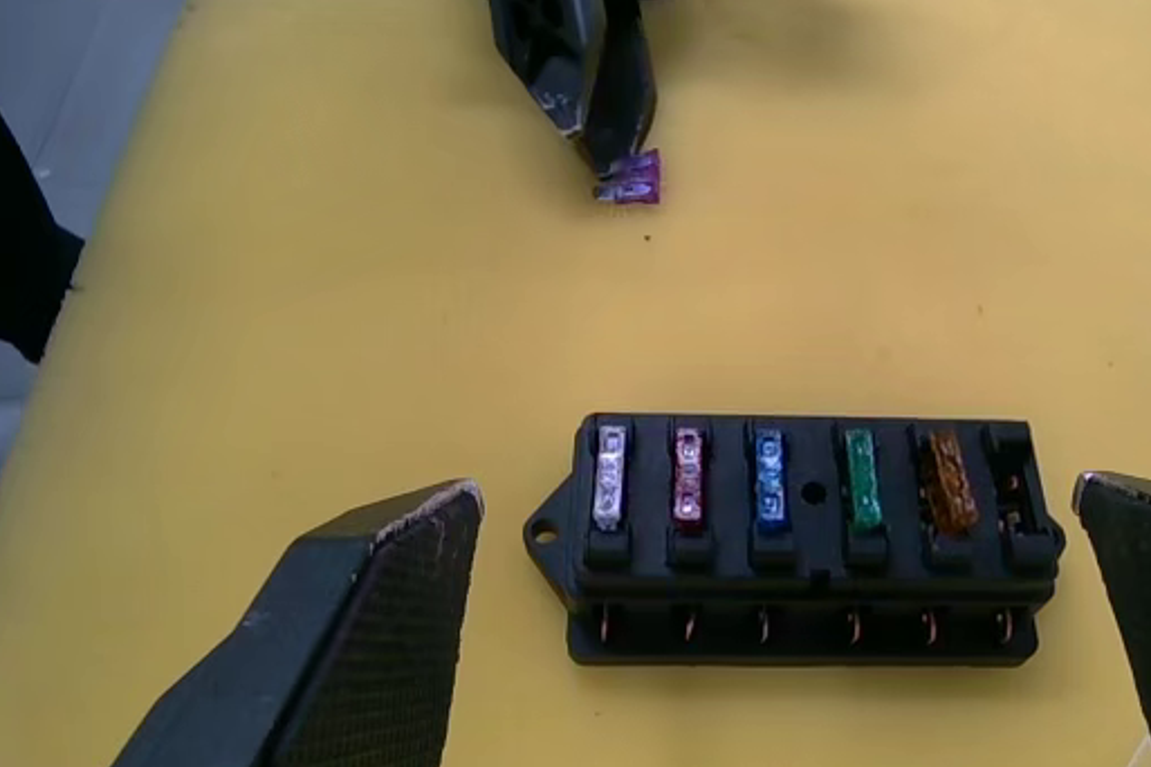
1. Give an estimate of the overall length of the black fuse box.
approximately 108 millimeters
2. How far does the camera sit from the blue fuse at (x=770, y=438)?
approximately 175 millimeters
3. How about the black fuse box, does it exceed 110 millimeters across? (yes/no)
no
